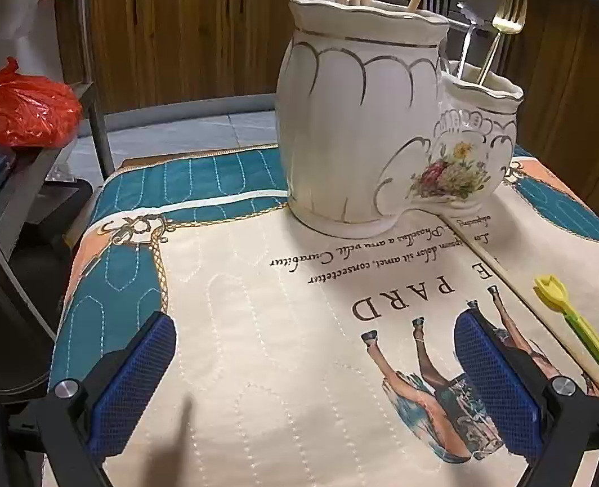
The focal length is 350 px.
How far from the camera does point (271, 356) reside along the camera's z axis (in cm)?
14.8

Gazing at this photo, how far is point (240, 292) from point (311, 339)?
4.4 cm

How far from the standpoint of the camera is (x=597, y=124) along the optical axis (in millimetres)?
396

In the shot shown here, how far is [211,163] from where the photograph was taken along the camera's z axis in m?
0.25

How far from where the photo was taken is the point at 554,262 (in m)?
0.20

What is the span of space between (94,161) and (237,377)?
141.9 cm

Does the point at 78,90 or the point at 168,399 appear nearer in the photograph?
the point at 168,399

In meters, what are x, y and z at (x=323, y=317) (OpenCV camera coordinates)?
(0.011, 0.036, 0.166)

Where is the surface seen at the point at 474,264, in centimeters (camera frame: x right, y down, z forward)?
(10.9, 1.5, 19.7)

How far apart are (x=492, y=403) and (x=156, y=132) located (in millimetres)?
1597

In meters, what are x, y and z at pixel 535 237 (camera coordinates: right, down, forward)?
(0.180, -0.001, 0.221)

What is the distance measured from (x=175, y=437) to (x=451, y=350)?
0.425 ft

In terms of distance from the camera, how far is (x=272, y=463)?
0.11m

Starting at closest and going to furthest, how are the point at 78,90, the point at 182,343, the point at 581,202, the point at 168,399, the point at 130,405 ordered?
the point at 130,405 → the point at 168,399 → the point at 182,343 → the point at 581,202 → the point at 78,90

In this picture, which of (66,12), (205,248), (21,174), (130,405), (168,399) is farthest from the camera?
(66,12)

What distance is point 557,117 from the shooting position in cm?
47.7

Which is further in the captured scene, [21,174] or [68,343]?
[21,174]

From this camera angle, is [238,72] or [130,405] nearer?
[130,405]

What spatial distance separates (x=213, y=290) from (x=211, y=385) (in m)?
0.05

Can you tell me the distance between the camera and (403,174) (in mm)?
174

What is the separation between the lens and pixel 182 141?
4.454 feet

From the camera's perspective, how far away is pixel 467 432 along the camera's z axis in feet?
0.39

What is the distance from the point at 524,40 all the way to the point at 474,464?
0.72 m
